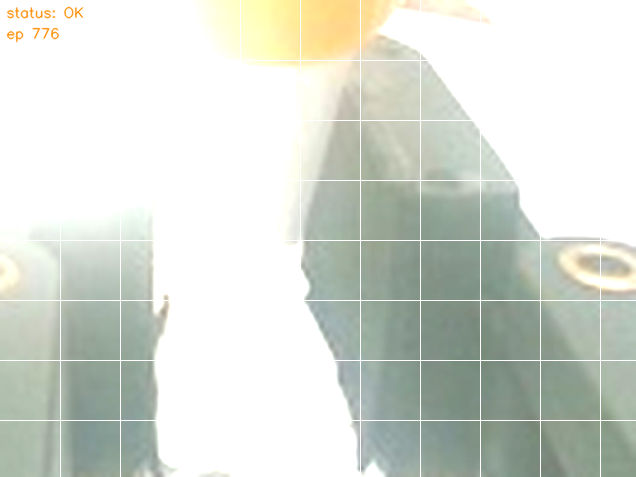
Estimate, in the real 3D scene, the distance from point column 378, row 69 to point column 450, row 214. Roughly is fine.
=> 2 centimeters
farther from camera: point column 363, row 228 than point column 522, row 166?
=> No
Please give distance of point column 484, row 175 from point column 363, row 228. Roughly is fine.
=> 1 centimeter
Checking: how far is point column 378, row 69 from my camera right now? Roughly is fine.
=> 9 centimeters
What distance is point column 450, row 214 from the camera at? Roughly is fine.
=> 8 centimeters
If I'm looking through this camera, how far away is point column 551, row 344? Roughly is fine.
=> 7 centimeters
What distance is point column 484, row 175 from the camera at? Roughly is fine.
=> 8 centimeters
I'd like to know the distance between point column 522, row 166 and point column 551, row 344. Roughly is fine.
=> 25 centimeters
